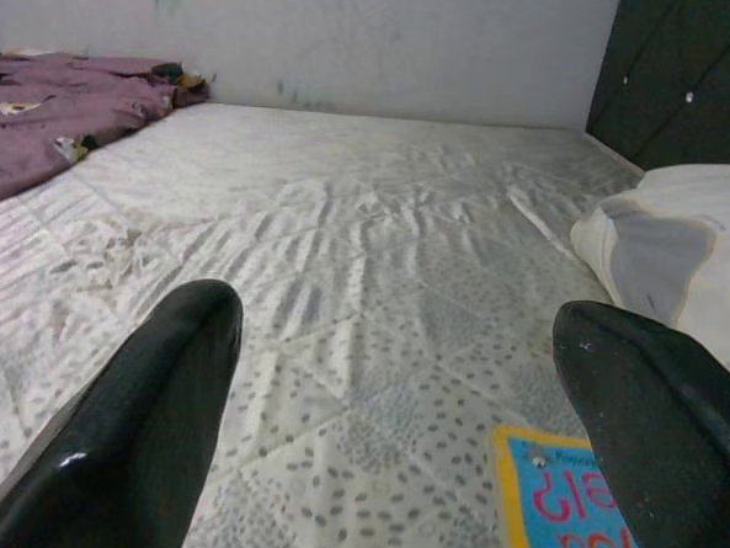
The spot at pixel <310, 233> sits 68.9 centimeters from the camera.
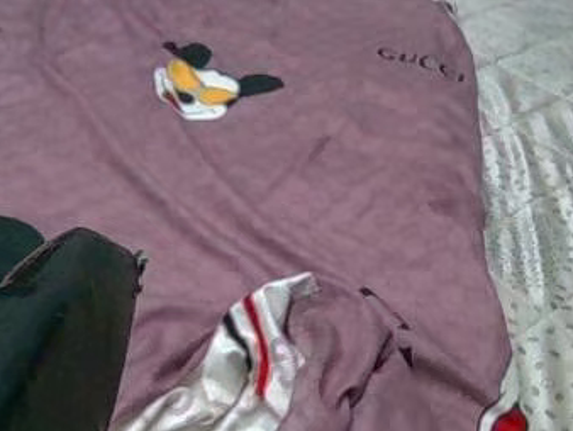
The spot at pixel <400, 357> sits 40.6 centimeters from the camera.
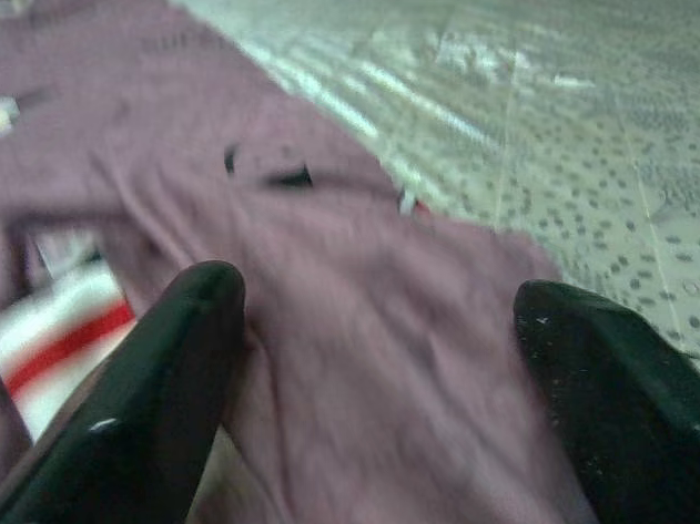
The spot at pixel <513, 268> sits 11.8 centimeters from the camera.
